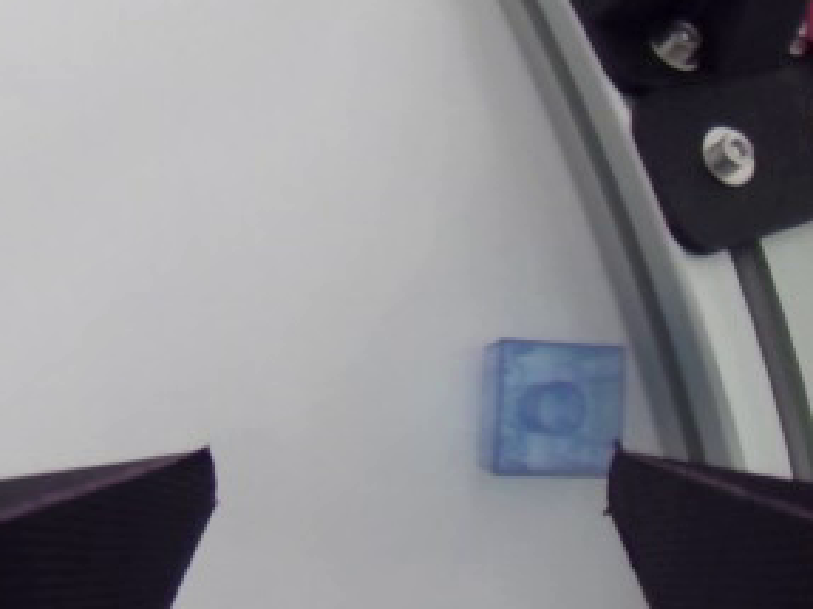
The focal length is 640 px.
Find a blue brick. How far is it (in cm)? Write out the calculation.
Pixel: (553, 406)
Endpoints: (482, 407), (621, 407)
Size in pixels = 621 - 482 = 139 px
Actual size ≈ 3.3 cm
Depth = focal length × actual size / size in pixels = 640 × 3.3 / 139 = 15.2 cm
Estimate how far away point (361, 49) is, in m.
0.178
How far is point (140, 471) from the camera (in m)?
0.081
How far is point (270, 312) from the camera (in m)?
0.164
